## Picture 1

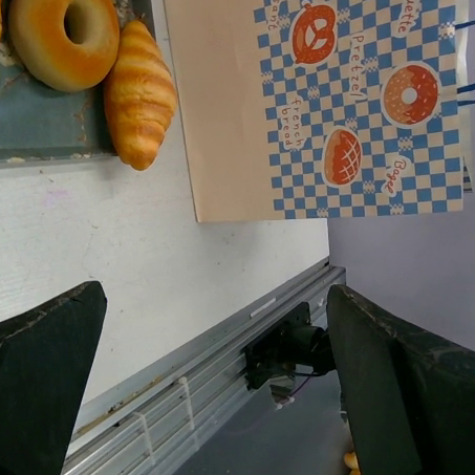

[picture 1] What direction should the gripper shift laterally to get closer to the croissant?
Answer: Left.
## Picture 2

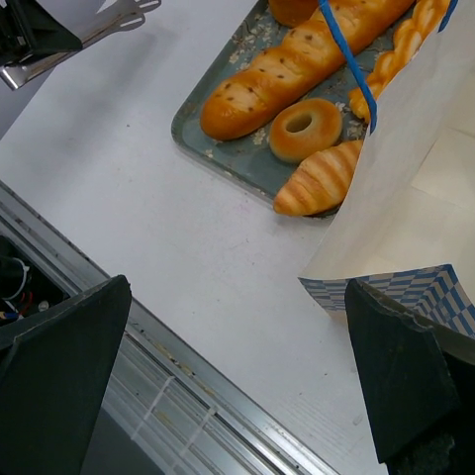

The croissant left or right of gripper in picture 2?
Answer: Right.
